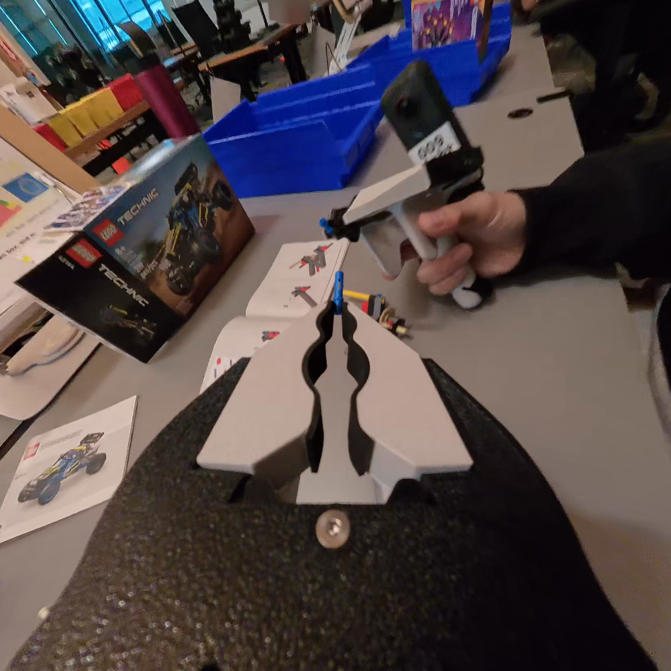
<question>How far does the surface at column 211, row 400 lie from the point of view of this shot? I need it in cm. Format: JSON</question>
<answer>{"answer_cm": 8.0}</answer>
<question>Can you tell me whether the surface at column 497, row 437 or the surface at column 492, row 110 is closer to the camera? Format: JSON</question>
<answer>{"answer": "surface at column 497, row 437"}</answer>
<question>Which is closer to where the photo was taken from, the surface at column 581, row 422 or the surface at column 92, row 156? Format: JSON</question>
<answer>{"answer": "surface at column 581, row 422"}</answer>
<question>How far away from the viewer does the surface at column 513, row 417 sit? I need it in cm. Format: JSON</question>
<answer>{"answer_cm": 20.1}</answer>
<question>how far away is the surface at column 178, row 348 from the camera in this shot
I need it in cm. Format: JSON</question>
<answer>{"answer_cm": 34.6}</answer>
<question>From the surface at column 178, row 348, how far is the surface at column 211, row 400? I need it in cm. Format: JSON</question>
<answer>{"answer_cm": 30.9}</answer>
